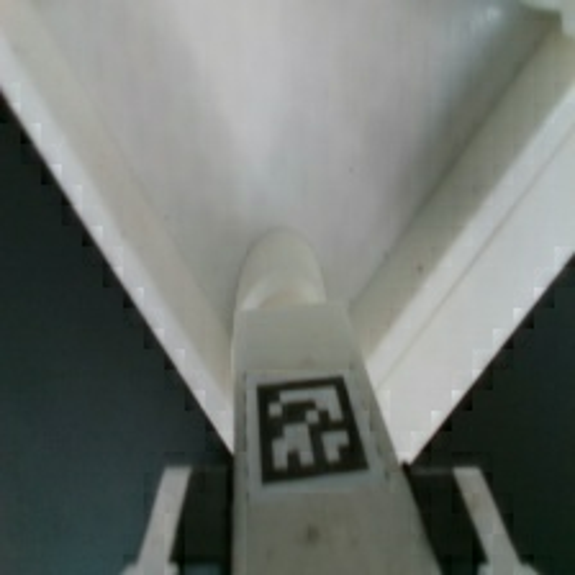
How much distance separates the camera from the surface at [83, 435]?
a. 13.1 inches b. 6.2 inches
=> b
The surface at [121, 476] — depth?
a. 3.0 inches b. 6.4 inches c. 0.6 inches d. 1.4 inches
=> b
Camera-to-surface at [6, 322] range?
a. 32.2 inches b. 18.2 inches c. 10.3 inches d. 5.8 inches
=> d
